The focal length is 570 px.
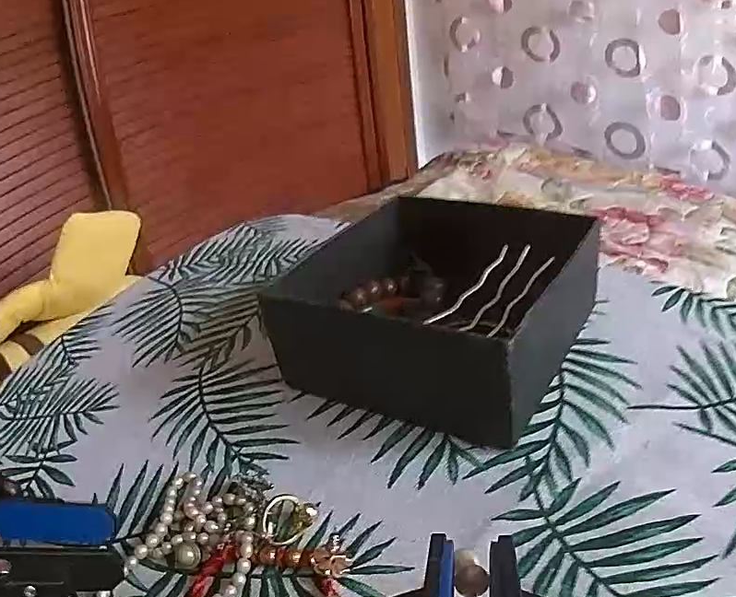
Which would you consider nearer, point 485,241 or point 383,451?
point 383,451

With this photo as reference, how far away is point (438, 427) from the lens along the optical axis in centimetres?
24.0

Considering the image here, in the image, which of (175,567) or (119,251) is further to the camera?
(119,251)

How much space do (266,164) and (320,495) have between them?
1.063m

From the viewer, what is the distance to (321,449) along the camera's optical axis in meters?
0.248

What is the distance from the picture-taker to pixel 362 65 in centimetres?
134.8

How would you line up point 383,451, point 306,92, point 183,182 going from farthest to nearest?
point 306,92, point 183,182, point 383,451

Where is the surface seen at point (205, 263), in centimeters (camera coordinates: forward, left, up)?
(47.2, 13.9, 3.3)

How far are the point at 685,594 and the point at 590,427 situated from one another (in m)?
0.090

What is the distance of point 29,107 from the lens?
0.785m

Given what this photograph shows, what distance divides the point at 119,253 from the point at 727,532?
721 mm

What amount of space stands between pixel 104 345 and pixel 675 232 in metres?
1.057

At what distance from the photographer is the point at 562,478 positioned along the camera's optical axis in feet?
0.673

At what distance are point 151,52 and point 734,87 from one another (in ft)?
5.698

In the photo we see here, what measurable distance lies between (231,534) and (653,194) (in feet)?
4.214

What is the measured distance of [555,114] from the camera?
204.2 centimetres

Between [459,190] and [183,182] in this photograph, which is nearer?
[183,182]

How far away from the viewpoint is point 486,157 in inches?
55.62

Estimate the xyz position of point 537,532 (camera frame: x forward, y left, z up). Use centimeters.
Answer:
(18.5, -6.0, -8.4)

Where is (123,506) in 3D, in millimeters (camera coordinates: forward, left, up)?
(238, 119, -90)

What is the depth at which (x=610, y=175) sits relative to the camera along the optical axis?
4.318 ft

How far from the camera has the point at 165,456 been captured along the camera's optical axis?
26.4 cm

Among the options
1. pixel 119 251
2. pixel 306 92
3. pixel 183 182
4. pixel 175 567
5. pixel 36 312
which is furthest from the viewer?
pixel 306 92
